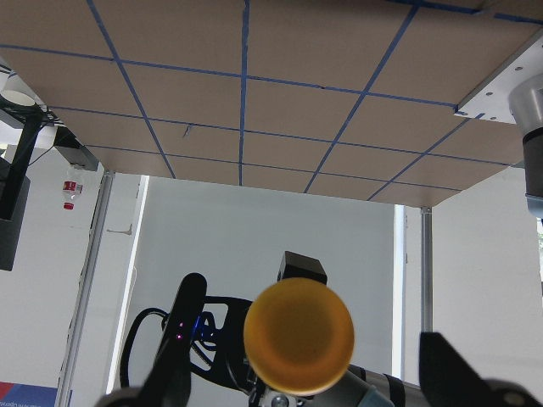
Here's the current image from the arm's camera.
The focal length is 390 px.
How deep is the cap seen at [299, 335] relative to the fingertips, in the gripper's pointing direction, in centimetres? Approx. 0.6 cm.
